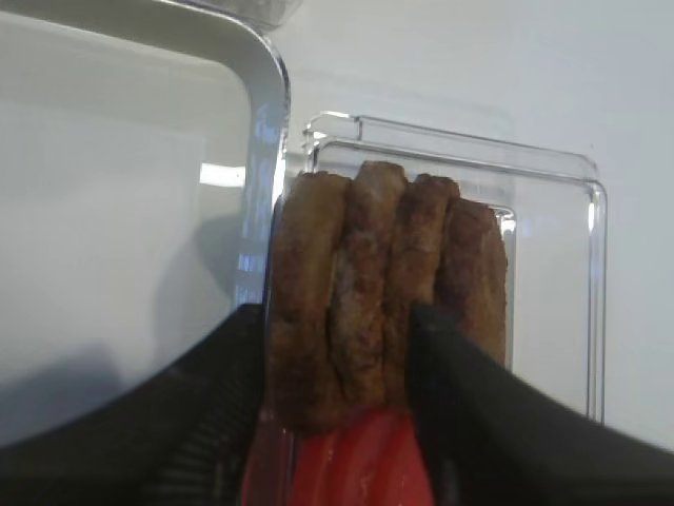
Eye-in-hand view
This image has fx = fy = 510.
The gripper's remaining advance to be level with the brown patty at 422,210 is 5 centimeters.
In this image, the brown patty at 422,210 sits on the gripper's right.
